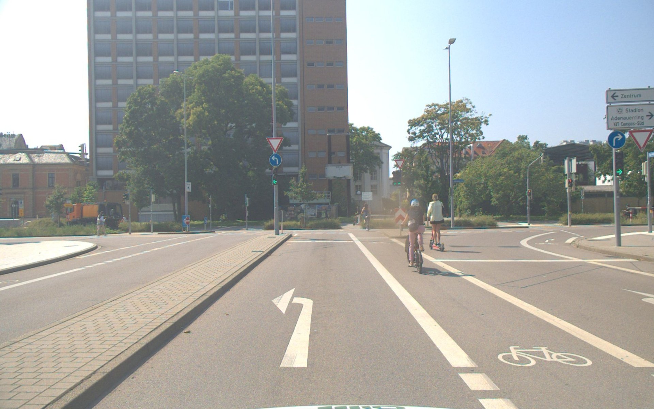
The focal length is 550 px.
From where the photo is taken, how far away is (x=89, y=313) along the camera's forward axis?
281 inches

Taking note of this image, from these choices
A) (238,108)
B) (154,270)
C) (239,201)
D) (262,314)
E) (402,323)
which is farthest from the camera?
(239,201)

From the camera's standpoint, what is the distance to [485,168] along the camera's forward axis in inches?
2241

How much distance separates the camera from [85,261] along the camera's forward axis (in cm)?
1697

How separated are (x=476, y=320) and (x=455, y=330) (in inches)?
28.4

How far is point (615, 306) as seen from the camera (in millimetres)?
8559

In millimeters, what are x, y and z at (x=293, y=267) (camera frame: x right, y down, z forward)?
(-976, 1572, 13793)

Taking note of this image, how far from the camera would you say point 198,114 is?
6267 centimetres

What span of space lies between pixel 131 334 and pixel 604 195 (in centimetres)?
7316

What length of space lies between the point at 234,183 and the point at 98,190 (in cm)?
2721

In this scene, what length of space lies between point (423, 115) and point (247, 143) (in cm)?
2771

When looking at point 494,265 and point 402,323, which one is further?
point 494,265

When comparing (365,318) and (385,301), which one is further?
(385,301)

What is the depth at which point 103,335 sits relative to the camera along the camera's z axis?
6.01 m

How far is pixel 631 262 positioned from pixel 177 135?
5587cm

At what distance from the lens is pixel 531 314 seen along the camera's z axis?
311 inches

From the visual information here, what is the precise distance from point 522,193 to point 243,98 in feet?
111

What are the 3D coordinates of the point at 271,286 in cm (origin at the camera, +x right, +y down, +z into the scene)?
(-115, 155, 1042)

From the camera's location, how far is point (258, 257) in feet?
49.2

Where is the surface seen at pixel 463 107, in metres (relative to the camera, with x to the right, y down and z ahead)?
(18.97, -12.99, 79.89)

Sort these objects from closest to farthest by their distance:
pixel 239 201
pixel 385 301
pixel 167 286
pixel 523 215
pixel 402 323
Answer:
pixel 402 323, pixel 385 301, pixel 167 286, pixel 523 215, pixel 239 201

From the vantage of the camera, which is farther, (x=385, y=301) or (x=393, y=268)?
(x=393, y=268)

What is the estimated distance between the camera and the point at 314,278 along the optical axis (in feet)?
38.0
